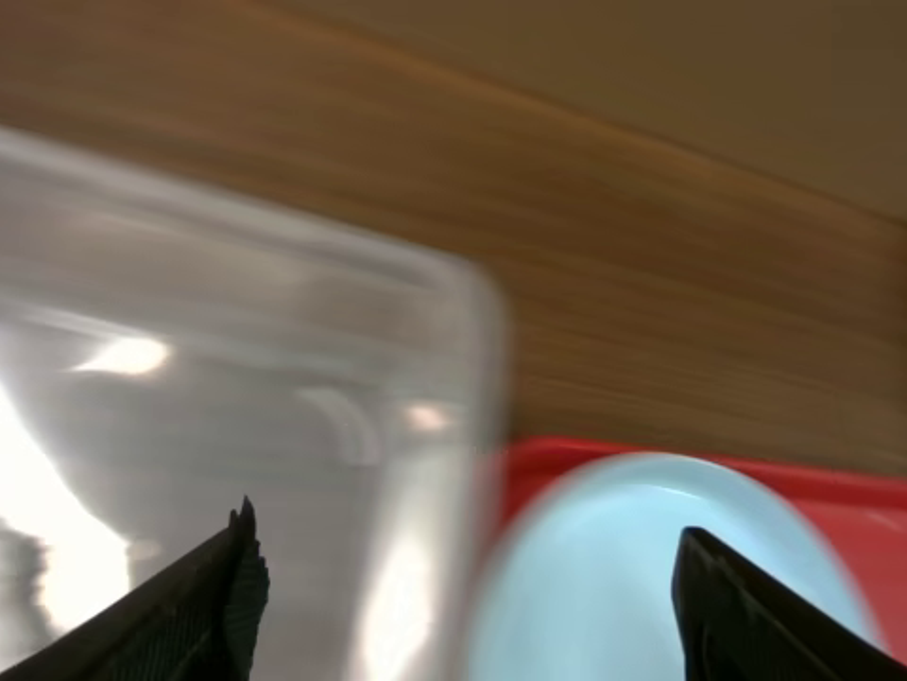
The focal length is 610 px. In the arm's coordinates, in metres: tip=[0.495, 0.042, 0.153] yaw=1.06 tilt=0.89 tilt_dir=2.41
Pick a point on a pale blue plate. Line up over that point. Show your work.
Pale blue plate: at (575, 608)
Where the gripper would land: (361, 584)
Error right in the picture ≈ 0.088 m
Error up in the picture ≈ -0.008 m
Picture right, in the arm's axes = (cos(yaw), sin(yaw)) = (cos(1.06), sin(1.06)) = (0.489, 0.872)
Picture up, in the arm's axes = (-sin(yaw), cos(yaw)) = (-0.872, 0.489)
Move = error right * picture right + error up * picture up = 0.088 * (0.489, 0.872) + (-0.008) * (-0.872, 0.489) = (0.050, 0.073) m
New position = tip + move = (0.495, 0.042) + (0.050, 0.073) = (0.545, 0.115) m
Length of the move = sqrt(0.050^2 + 0.073^2) = 0.088 m
Already lined up (within 0.02 m)? 0.088 >= 0.02, so no
